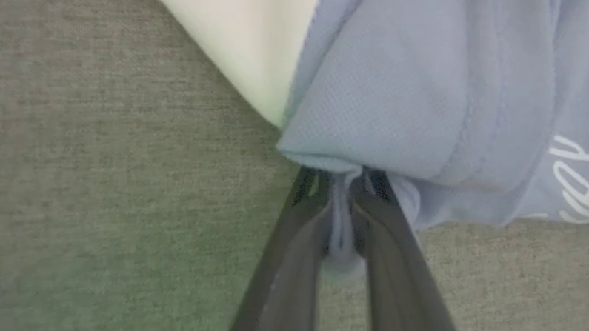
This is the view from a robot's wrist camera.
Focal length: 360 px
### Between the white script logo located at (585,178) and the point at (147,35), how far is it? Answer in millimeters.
~136 mm

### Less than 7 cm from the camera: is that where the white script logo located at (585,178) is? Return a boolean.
false

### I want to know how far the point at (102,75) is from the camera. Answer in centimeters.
It's about 9.8 cm away.

